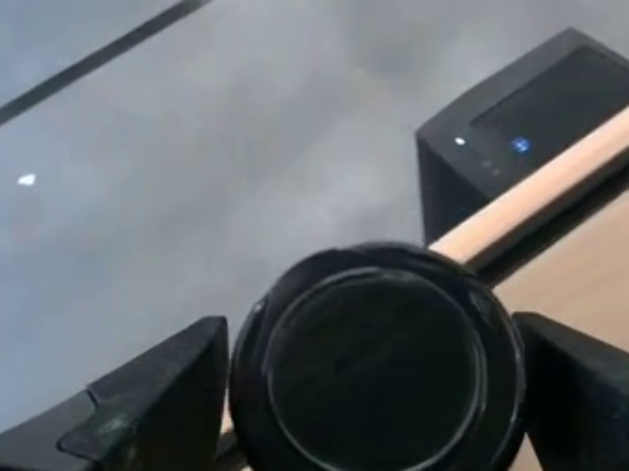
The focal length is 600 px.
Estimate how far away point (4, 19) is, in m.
1.862
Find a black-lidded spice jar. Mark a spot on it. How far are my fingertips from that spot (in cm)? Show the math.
Where the fingertips would meet: at (363, 343), depth ≈ 11.0 cm
Black-lidded spice jar: at (378, 385), depth ≈ 8.5 cm
Forward = object depth − fingertip depth = 8.5 − 11.0 = -2.5 cm
Right of the fingertips ≈ 0.0 cm
Down from the fingertips ≈ 0.2 cm
Distance = √(forward² + right² + down²) = √((-2.5)² + 0.0² + 0.2²) = 2.5 cm
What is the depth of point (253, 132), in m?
1.405
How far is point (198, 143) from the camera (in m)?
1.417
